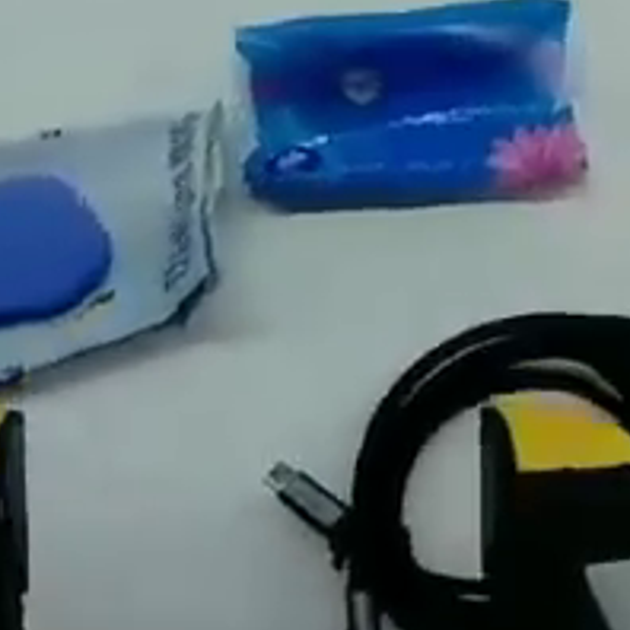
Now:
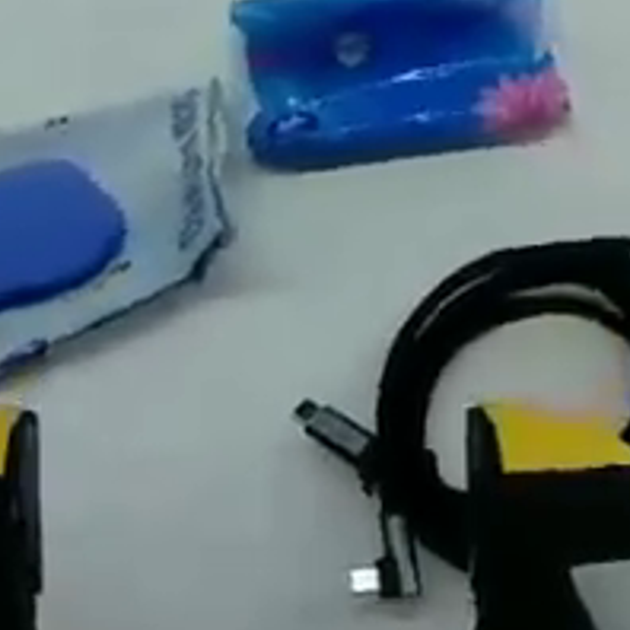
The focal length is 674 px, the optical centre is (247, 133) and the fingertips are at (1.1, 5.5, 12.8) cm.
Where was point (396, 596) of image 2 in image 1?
out of view
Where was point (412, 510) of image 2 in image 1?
[379, 588]
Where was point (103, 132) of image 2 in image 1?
[95, 150]
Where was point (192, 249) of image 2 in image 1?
[176, 291]
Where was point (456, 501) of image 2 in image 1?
[426, 581]
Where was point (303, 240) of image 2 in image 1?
[292, 286]
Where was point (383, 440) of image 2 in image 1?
[357, 513]
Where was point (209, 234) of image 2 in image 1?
[195, 277]
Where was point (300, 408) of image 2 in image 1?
[274, 471]
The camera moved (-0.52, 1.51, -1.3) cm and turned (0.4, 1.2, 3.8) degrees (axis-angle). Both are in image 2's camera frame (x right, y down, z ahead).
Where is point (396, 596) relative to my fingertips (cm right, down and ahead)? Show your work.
Match in image 1: out of view, so can't triangulate
Estimated depth ≈ 13.8 cm
Right of the camera ≈ 3.8 cm
Down from the camera ≈ 11.7 cm
Offset = (right, down, depth) - fingertips = (3.8, 11.7, 13.8) - (1.1, 5.5, 12.8) = (2.7, 6.2, 1.0) cm
Would closing now pinch that exact spot? no
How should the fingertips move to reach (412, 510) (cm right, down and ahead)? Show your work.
Match in image 1: (379, 588)
Lens distortion: too large to triangulate
Estimated depth ≈ 15.5 cm
Right of the camera ≈ 4.4 cm
Down from the camera ≈ 10.0 cm
Offset = (right, down, depth) - fingertips = (4.4, 10.0, 15.5) - (1.1, 5.5, 12.8) = (3.3, 4.5, 2.7) cm
Would closing now pinch that exact spot? no
